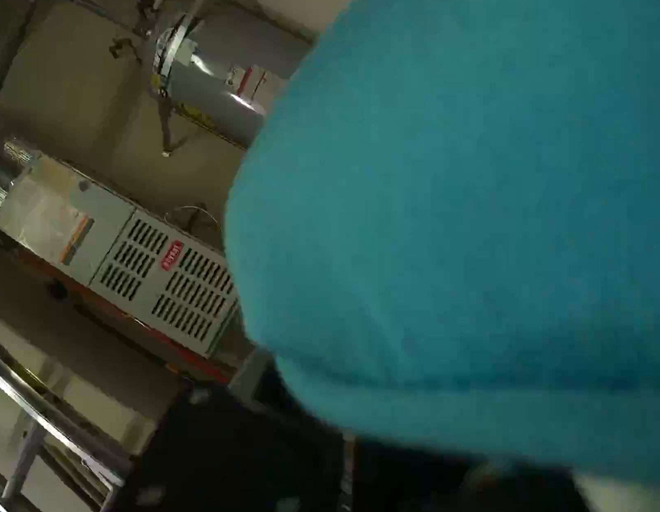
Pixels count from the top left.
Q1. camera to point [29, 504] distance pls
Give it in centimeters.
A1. 110.2 cm.

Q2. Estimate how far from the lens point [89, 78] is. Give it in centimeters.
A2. 218.7 cm.

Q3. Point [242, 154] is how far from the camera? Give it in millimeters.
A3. 2226 mm.

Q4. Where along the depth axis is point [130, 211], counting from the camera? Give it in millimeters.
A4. 1452 mm.

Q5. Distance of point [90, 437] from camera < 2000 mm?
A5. Yep.

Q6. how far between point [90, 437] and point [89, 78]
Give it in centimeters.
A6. 205.2 cm.

